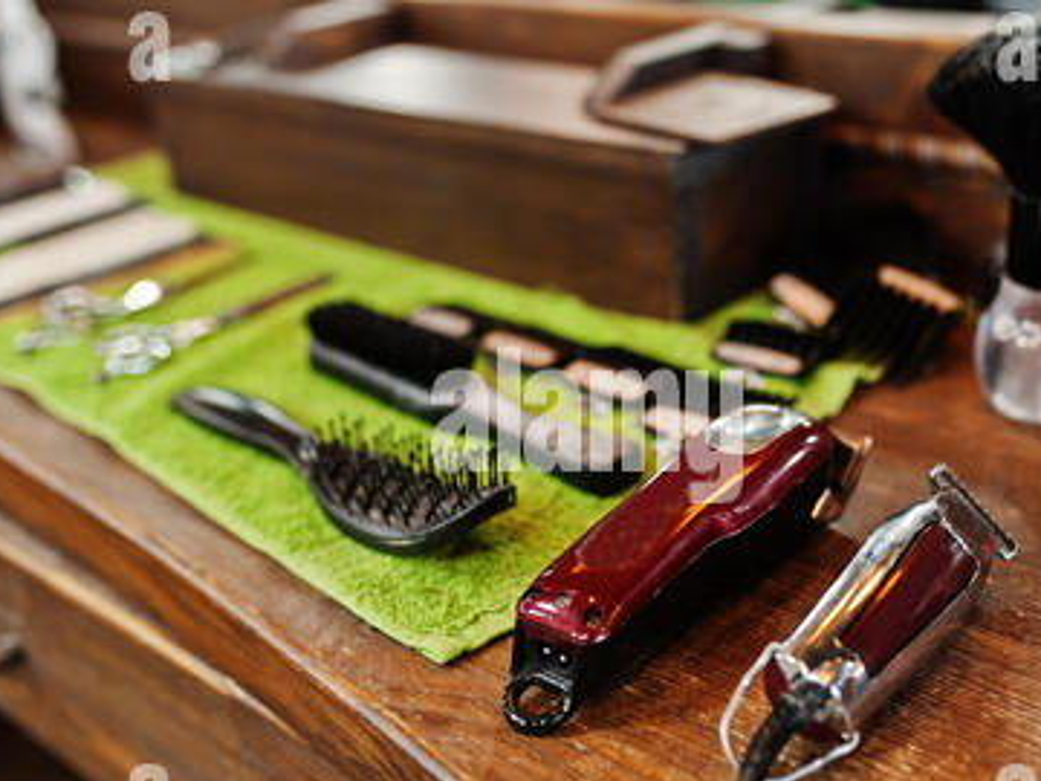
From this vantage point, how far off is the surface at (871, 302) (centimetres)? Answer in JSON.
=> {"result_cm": 78.7}
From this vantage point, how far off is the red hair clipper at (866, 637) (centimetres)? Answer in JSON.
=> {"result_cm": 56.1}
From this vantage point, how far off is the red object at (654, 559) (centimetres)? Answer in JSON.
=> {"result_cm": 58.3}
